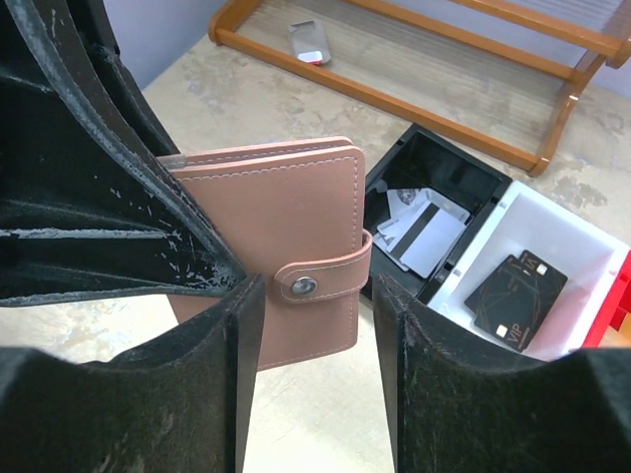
Could you figure out which of the spot at pixel <422, 135> and the spot at pixel <535, 99> is farther away? Reply in plain English.

Depth comparison of the spot at pixel <422, 135> and the spot at pixel <535, 99>: the farther is the spot at pixel <535, 99>.

How far away does the spot at pixel <189, 289> sit from the point where this was shot in cm? Roughly is fine. Reply in plain English.

The spot at pixel <189, 289> sits 14 cm from the camera.

Give me the depth of the spot at pixel <439, 401>. Report lengths in cm. Roughly is fine. Reply in plain English.

The spot at pixel <439, 401> appears at a camera distance of 6 cm.

Give me the depth of the spot at pixel <499, 443>. Report lengths in cm. Roughly is fine. Reply in plain English.

The depth at the spot at pixel <499, 443> is 5 cm.

camera to the spot at pixel <232, 312> distance pls
Report lengths in cm. Roughly is fine. Reply in plain English.

The depth of the spot at pixel <232, 312> is 10 cm.

Quick check: how far is the spot at pixel <189, 289> from the spot at pixel <397, 17> in cm? Roughly is fine. Reply in plain English.

The spot at pixel <189, 289> and the spot at pixel <397, 17> are 60 cm apart.

How far off is the spot at pixel <397, 17> from whoever took this picture in cm? Roughly is fine. Reply in plain English.

The z-distance from the camera to the spot at pixel <397, 17> is 59 cm.

